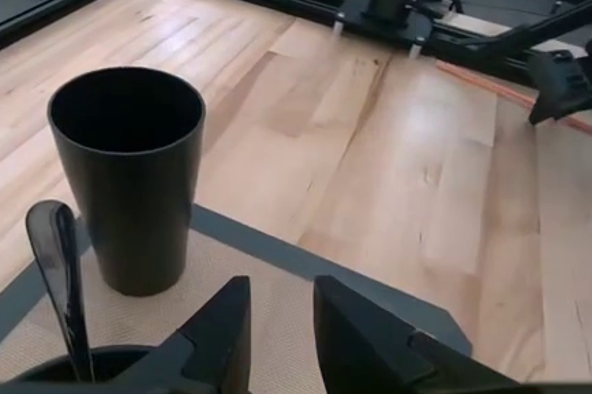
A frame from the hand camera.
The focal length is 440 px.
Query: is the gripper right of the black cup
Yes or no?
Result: Yes.
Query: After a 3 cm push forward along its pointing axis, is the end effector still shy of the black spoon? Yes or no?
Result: Yes.
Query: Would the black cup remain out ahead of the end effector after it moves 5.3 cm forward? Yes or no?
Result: Yes.
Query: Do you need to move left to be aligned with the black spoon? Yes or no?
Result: Yes.
